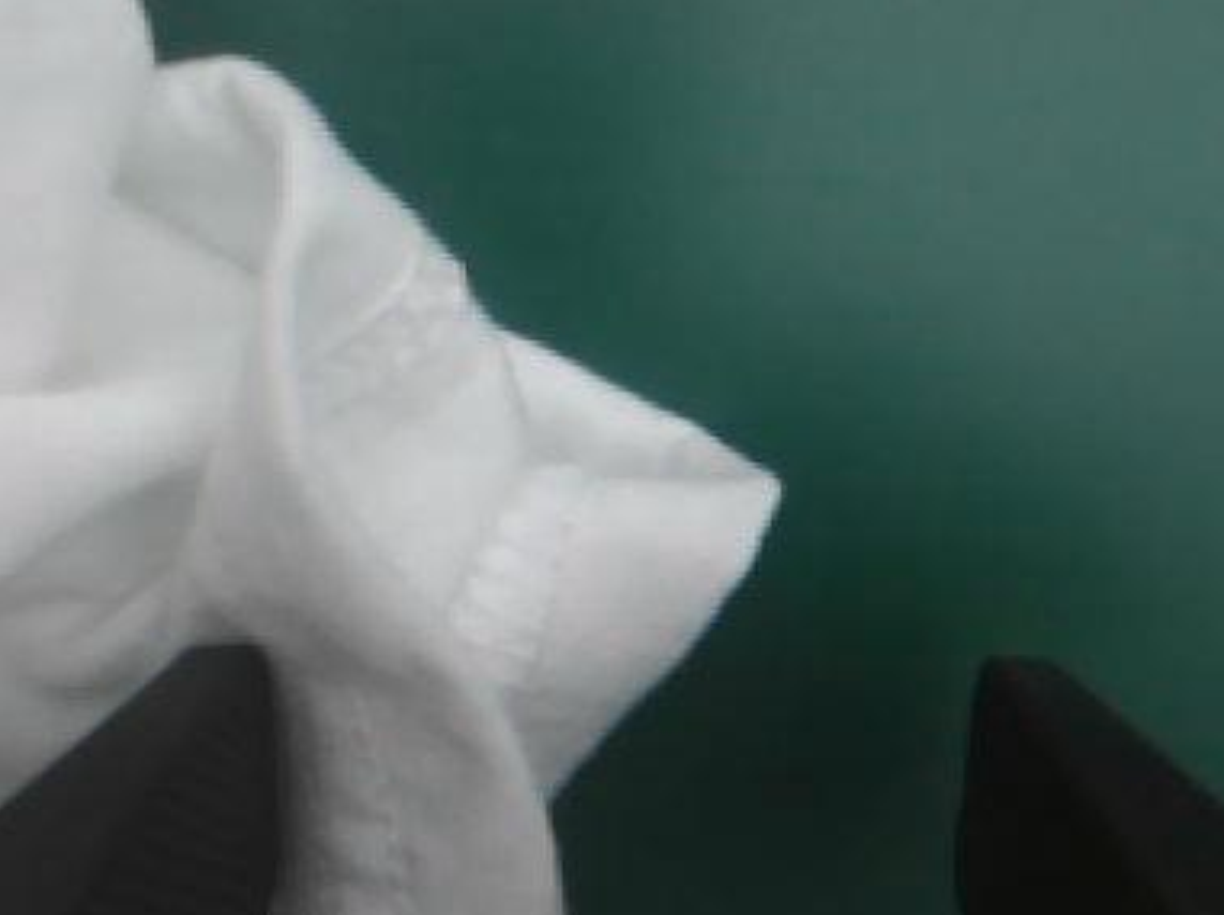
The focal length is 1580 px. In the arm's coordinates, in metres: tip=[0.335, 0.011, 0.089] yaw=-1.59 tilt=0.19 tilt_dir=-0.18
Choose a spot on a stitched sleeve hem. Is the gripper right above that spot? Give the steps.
Stitched sleeve hem: pixel (496, 569)
Going straight down, the gripper lands at: (615, 702)
Offset right in the picture ~ -0.009 m
Offset up in the picture ~ 0.016 m
Picture right, in the arm's axes = (cos(yaw), sin(yaw)) = (cos(-1.59), sin(-1.59)) = (-0.019, -1.000)
Picture up, in the arm's axes = (-sin(yaw), cos(yaw)) = (1.000, -0.019)
Move = offset right * picture right + offset up * picture up = -0.009 * (-0.019, -1.000) + 0.016 * (1.000, -0.019) = (0.016, 0.009) m
New position = tip + move = (0.335, 0.011) + (0.016, 0.009) = (0.351, 0.020) m
Length of the move = sqrt(0.016**2 + 0.009**2) = 0.018 m
Lined up (within 0.02 m)? 0.018 < 0.02, so yes
